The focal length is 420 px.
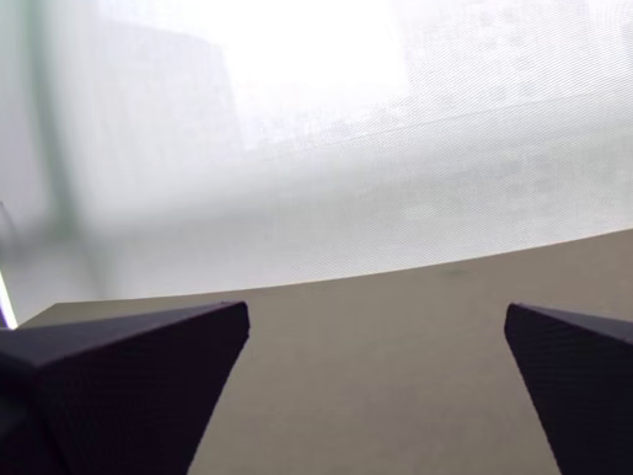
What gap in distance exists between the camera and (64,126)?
78.6cm

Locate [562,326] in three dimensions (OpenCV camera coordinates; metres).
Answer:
(0.048, 0.019, 0.073)

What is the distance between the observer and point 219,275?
30.30 inches

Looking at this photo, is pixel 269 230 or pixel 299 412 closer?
pixel 299 412

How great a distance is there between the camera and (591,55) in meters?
0.479

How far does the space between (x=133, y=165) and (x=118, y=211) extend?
108 millimetres

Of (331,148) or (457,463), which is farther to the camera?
(331,148)

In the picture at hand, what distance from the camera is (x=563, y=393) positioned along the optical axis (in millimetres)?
72

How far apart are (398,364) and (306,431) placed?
0.105 m

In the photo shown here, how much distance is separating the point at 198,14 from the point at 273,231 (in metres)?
0.397

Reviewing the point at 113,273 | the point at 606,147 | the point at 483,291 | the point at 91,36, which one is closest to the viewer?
the point at 483,291

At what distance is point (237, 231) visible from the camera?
2.393ft

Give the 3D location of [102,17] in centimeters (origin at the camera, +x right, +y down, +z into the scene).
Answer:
(-44.7, -42.0, 68.5)

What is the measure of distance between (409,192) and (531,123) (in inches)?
8.33

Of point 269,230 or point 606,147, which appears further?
point 269,230

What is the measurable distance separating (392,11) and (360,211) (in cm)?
30.9

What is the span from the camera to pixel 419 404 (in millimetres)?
296

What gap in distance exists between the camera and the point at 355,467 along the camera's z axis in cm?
25.2

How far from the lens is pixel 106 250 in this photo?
2.775 feet

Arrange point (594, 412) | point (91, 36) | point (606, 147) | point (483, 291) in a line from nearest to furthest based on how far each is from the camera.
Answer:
1. point (594, 412)
2. point (483, 291)
3. point (606, 147)
4. point (91, 36)

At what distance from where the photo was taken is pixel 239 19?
613 millimetres

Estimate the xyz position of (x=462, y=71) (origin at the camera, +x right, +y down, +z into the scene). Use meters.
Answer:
(0.205, -0.237, 0.546)

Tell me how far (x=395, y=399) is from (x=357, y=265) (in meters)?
0.381
